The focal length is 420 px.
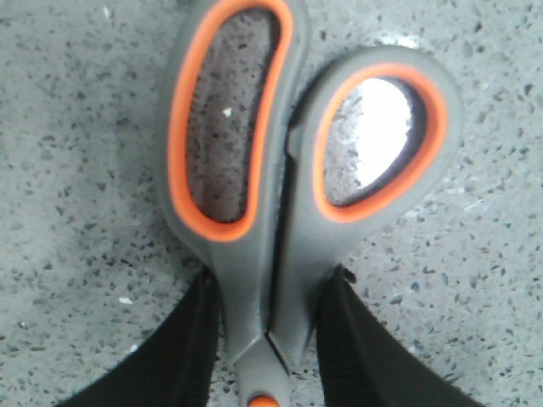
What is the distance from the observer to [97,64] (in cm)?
11.8

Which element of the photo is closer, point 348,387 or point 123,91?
point 348,387

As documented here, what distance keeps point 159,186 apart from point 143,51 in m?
0.038

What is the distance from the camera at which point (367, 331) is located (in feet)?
0.279

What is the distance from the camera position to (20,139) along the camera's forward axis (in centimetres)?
12.2

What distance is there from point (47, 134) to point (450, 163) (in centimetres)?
11.4

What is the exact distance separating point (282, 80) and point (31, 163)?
77 mm

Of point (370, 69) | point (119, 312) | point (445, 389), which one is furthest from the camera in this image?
point (119, 312)

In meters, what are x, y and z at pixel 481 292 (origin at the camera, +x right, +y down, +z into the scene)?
(0.062, 0.031, 0.126)

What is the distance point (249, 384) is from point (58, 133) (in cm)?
9.0

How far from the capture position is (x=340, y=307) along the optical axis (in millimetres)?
94

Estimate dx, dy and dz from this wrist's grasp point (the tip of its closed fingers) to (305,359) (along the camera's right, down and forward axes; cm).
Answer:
(1.1, 2.1, 1.5)

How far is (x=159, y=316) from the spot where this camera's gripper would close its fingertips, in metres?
0.038

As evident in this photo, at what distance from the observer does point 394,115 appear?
11.7 cm

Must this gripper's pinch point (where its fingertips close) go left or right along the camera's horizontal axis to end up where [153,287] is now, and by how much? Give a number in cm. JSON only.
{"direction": "left", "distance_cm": 3.6}

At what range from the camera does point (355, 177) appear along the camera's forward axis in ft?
0.396

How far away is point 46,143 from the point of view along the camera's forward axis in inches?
4.80

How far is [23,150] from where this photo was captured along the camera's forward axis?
122 millimetres

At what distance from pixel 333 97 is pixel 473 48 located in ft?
0.135

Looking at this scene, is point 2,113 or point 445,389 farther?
point 2,113

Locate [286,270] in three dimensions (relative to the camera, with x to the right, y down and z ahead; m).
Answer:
(0.004, 0.023, 0.113)

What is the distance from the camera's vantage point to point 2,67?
11.9cm

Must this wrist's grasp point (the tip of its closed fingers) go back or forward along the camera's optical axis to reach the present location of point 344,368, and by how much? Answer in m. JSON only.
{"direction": "back", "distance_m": 0.034}

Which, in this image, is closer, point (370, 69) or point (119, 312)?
point (370, 69)

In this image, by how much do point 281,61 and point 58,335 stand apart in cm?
10.8

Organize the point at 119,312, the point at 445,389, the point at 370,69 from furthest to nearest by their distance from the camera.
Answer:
the point at 119,312 → the point at 370,69 → the point at 445,389

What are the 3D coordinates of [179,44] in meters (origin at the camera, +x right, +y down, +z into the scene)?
(-0.025, -0.038, 0.111)
